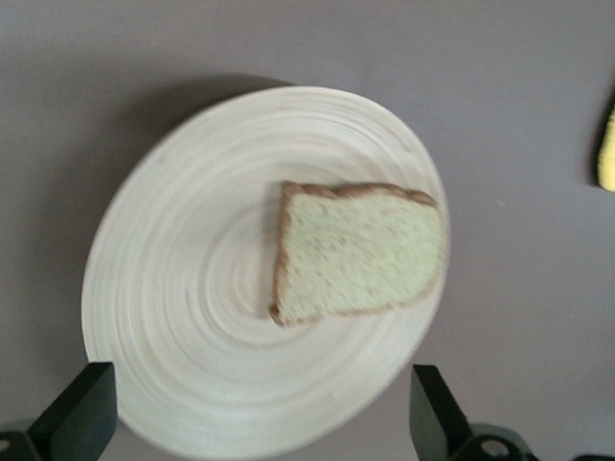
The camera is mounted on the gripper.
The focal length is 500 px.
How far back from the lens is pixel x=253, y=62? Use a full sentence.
Judging by eye, pixel x=253, y=62 is 356 mm from the camera.
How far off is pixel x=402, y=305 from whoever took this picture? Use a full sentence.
Pixel x=402, y=305 lies at roughly 453 mm from the camera.
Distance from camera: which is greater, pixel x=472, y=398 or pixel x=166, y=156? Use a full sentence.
Ranking pixel x=472, y=398 and pixel x=166, y=156 by depth, the farther comes out as pixel x=472, y=398.
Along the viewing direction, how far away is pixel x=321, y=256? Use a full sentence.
Judging by eye, pixel x=321, y=256 is 398 mm from the camera.
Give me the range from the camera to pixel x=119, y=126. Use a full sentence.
The camera depth at pixel x=119, y=126 is 326 mm.
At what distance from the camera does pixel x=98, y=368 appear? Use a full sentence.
Pixel x=98, y=368 has a depth from the camera of 145 mm.
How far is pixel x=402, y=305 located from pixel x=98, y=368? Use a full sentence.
Pixel x=402, y=305 and pixel x=98, y=368 are 342 mm apart.
